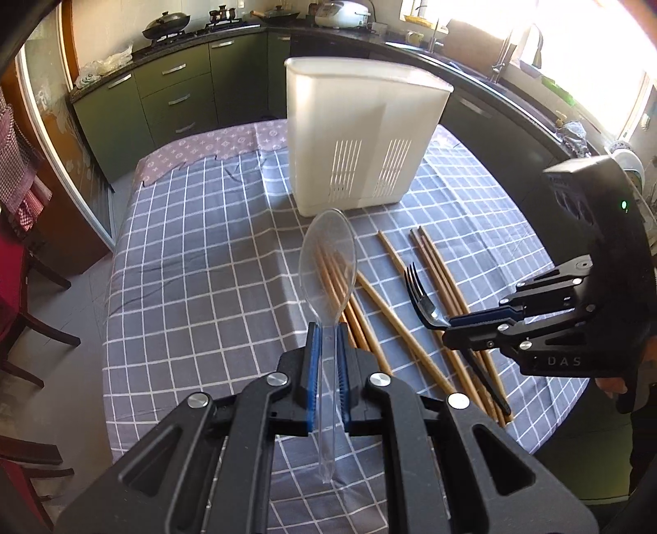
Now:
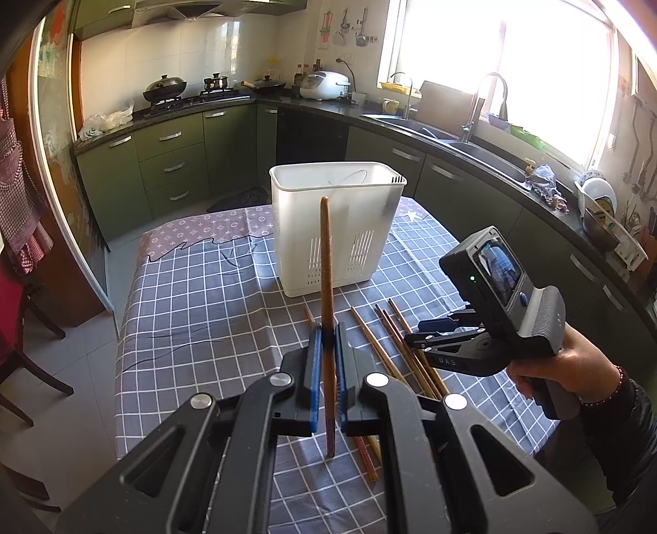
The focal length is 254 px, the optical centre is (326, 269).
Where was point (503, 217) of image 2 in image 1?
[533, 164]
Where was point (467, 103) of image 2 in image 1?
[498, 46]
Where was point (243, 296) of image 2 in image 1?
[248, 216]
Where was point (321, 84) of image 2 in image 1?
[338, 13]
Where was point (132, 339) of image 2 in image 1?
[119, 276]
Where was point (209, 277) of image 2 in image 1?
[209, 196]
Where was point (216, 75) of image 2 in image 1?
[222, 7]
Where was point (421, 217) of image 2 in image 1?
[452, 144]
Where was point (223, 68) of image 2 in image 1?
[230, 1]
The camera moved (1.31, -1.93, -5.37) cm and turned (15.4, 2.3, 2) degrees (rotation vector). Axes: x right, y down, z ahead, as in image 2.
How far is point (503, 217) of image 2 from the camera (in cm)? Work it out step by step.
Same point in image 1: (533, 164)
Lens distortion: too large to triangulate
Depth by eye ≈ 68.6 cm
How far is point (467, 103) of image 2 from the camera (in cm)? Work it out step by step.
Same point in image 1: (498, 46)
Lens distortion: too large to triangulate
Depth by eye ≈ 96.7 cm
